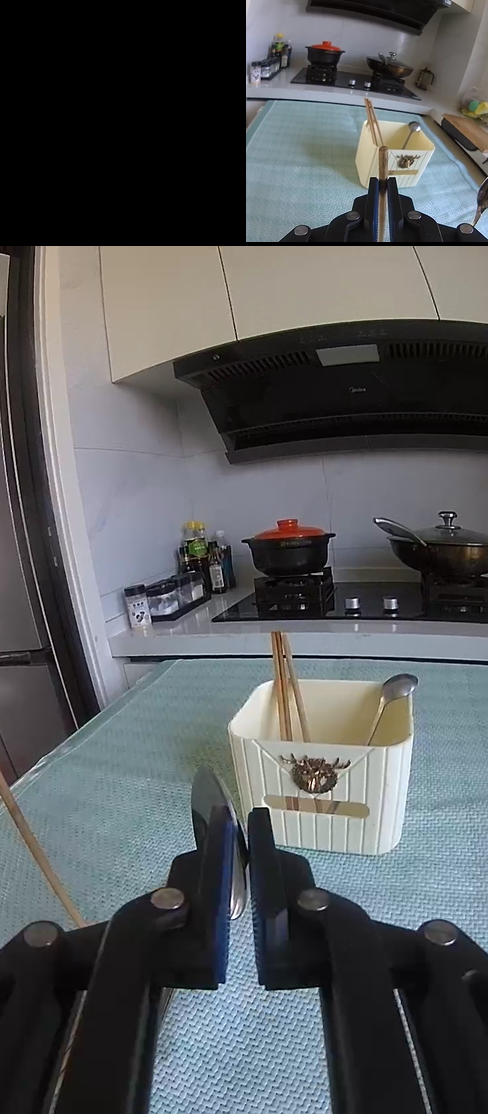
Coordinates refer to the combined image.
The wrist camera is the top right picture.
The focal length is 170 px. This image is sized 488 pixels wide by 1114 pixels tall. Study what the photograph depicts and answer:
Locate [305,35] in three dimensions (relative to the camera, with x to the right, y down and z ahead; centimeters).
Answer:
(-46.6, -64.5, 107.7)

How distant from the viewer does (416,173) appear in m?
0.382

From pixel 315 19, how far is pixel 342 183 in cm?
116.6

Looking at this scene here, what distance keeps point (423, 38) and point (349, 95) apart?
0.936 meters

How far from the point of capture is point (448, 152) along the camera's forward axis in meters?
0.612

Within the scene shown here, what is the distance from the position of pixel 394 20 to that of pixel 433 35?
0.415 metres

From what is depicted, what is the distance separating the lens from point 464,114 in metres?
0.968

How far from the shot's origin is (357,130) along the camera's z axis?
2.031 ft

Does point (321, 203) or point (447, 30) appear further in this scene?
point (447, 30)

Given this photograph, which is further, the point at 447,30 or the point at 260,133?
the point at 447,30

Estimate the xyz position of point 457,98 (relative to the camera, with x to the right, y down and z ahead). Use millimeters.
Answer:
(593, -163, 1003)

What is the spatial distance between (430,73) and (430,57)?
0.178 meters

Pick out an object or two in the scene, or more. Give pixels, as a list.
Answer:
- upright wooden chopstick [382, 166]

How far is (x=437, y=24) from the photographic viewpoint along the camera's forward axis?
3.933 feet

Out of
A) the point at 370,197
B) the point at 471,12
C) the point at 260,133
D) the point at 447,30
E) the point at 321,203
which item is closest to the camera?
the point at 370,197

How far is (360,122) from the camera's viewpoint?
0.677 metres

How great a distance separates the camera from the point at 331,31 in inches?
43.74

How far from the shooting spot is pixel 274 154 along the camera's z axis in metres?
0.408
